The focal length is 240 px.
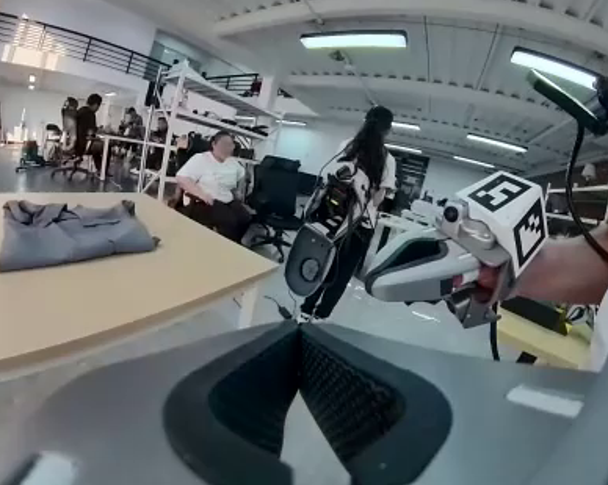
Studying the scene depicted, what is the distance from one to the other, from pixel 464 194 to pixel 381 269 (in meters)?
0.13

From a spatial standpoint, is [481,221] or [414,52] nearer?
[481,221]

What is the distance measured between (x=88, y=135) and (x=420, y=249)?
4191 millimetres

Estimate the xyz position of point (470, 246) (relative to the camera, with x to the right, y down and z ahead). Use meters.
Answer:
(0.164, 0.008, 0.209)

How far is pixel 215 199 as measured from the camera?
80.97 inches

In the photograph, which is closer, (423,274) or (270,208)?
(423,274)

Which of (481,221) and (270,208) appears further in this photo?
(270,208)

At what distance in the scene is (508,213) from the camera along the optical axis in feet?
0.59

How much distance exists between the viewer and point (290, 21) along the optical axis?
191.5 cm

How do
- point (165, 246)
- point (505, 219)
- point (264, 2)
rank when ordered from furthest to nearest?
point (264, 2) > point (165, 246) > point (505, 219)

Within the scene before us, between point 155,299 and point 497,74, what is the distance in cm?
388.2

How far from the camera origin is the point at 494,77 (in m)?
2.16

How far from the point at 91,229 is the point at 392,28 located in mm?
3139

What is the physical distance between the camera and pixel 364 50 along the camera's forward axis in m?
2.56

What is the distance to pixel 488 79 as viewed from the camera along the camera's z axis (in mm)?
2250

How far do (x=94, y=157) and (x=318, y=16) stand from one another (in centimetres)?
386.6

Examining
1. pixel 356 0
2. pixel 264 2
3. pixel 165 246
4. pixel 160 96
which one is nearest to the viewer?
pixel 165 246

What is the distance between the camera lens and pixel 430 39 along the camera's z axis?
1.91 metres

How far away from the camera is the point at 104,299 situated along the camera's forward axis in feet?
1.20

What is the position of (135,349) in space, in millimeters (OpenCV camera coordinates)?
(-864, 589, 1043)

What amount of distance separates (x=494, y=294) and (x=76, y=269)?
727 mm

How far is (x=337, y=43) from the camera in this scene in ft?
6.43

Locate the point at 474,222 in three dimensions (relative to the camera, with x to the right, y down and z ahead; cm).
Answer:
(17.6, -1.6, 21.7)
